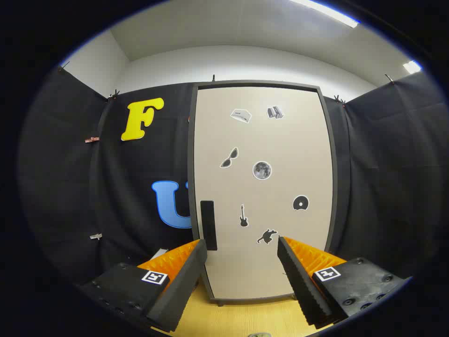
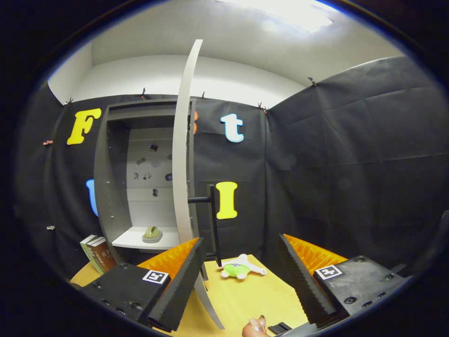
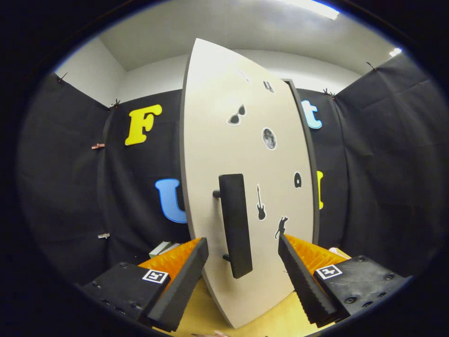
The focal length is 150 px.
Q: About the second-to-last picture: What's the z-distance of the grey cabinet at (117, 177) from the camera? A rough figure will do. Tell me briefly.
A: 58 cm, roughly.
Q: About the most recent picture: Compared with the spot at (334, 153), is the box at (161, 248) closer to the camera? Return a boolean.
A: true
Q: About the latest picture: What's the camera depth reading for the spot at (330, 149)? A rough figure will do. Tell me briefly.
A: Maybe 96 cm.
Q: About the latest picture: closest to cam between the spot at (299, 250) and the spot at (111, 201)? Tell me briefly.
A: the spot at (299, 250)
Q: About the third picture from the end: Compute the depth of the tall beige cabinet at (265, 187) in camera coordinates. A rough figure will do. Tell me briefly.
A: About 34 cm.
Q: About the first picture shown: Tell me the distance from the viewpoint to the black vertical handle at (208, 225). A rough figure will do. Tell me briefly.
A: Looks like 34 cm.
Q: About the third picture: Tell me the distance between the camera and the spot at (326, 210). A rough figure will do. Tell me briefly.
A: Roughly 92 cm.
